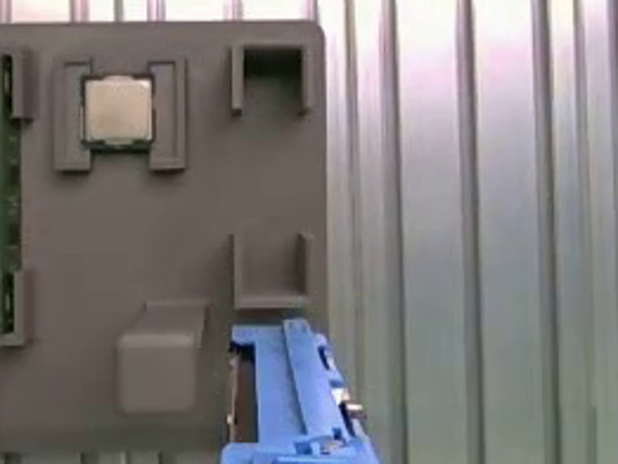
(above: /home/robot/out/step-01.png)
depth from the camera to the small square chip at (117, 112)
approximately 45.0 cm
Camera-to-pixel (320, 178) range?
approximately 47.4 cm
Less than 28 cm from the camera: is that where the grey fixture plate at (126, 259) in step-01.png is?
no
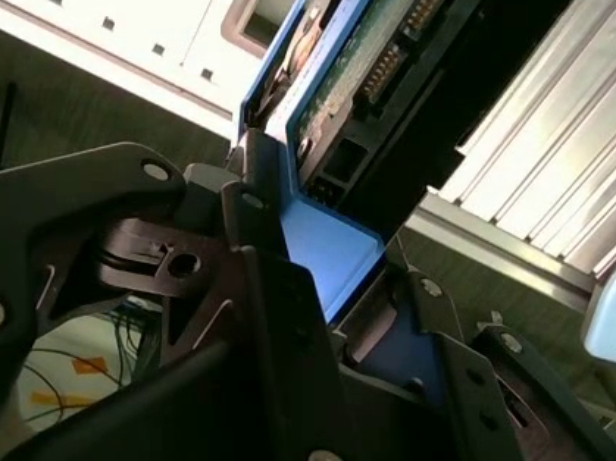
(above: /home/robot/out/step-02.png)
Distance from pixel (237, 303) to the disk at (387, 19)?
approximately 7.4 cm
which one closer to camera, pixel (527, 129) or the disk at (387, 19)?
the disk at (387, 19)
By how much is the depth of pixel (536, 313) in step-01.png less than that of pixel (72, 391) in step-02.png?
102.4 cm
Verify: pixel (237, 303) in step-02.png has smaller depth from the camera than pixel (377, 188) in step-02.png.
yes
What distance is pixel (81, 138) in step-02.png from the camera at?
approximately 131.1 cm
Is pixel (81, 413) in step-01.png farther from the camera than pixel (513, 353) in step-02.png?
yes
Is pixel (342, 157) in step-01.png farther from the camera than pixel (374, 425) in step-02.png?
yes
